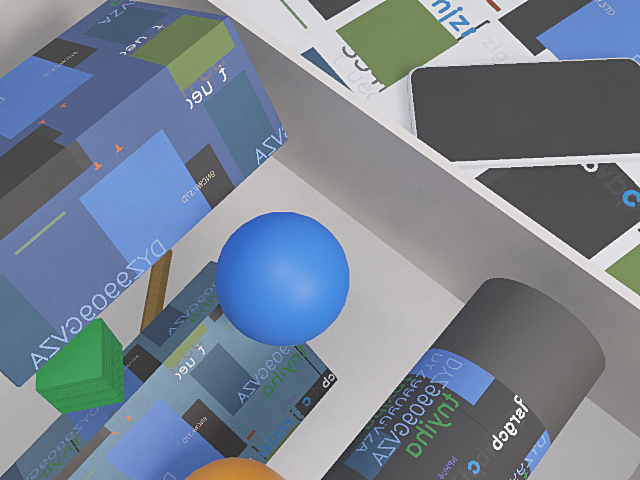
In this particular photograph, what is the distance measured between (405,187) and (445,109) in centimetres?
12.2

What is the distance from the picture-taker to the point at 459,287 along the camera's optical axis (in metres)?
0.41

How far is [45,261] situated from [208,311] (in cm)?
7.9

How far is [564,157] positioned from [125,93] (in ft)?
0.90

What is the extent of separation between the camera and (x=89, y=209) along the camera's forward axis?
11.32 inches

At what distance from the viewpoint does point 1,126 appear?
1.007 ft

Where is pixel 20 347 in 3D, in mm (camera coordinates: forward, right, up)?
(285, -114, -41)

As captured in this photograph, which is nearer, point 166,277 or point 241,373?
point 241,373

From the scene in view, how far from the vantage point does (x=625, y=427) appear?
0.39 metres

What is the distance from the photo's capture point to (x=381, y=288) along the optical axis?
423mm

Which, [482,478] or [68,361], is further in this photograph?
[68,361]

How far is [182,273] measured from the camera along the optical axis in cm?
42.7

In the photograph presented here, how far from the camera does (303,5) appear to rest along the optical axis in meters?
0.50

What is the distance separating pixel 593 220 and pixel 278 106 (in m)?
0.20

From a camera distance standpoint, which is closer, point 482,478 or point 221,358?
point 482,478

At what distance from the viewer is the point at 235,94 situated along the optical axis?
0.32m

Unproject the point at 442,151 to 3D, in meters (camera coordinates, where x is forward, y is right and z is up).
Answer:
(0.450, 0.074, 0.053)

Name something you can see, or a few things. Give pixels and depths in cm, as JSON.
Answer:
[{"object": "block", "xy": [84, 371], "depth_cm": 29.9}]
